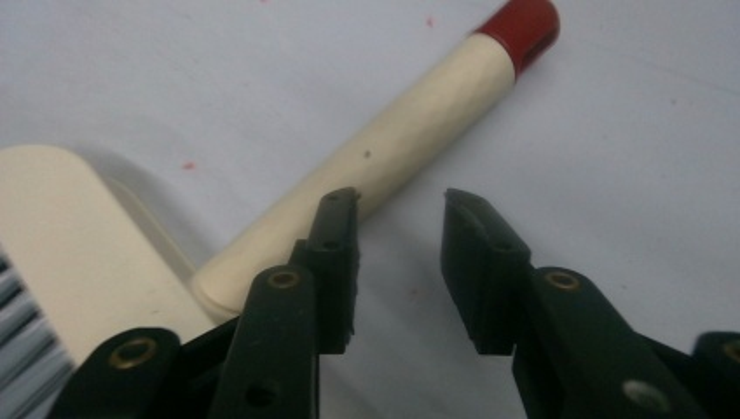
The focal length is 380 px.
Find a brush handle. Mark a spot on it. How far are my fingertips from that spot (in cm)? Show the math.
Where the fingertips would meet: pixel (399, 231), depth ≈ 11.2 cm
Brush handle: pixel (423, 121), depth ≈ 12.2 cm
Forward = object depth - fingertip depth = 12.2 - 11.2 = 1.0 cm
Right of the fingertips ≈ 0.8 cm
Down from the fingertips ≈ -3.5 cm
Total distance = sqrt(forward^2 + right^2 + down^2) = sqrt(1.0^2 + 0.8^2 + (-3.5)^2) = 3.7 cm
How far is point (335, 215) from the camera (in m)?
0.09
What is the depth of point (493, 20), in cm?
13.3
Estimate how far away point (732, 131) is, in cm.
13.7
